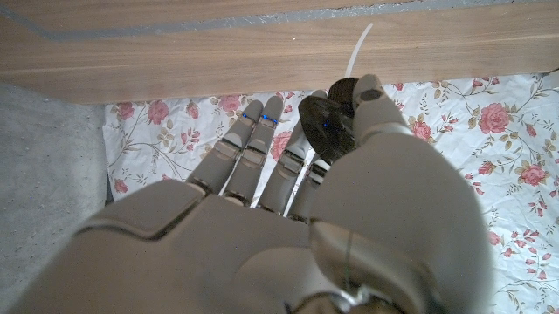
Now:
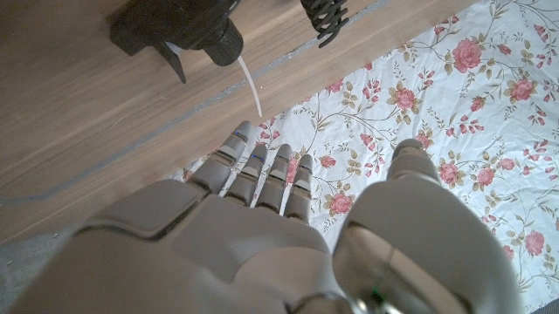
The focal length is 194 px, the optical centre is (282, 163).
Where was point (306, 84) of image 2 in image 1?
[335, 67]
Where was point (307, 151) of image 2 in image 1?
hidden
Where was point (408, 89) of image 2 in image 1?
[427, 125]
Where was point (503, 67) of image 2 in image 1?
[523, 146]
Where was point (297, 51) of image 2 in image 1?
[341, 13]
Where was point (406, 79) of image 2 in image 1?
[429, 115]
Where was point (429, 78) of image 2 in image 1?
[450, 123]
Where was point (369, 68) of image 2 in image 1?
[399, 89]
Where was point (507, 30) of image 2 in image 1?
[540, 114]
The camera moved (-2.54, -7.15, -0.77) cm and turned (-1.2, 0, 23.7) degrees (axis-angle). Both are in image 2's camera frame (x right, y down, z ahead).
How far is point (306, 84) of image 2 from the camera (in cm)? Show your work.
Same point in image 1: (335, 67)
Lens distortion: small, but non-square pixels can throw off triangulation
Depth: about 42.9 cm
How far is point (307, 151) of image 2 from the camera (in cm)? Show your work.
Same point in image 1: hidden, so can't triangulate
Depth: about 55.8 cm
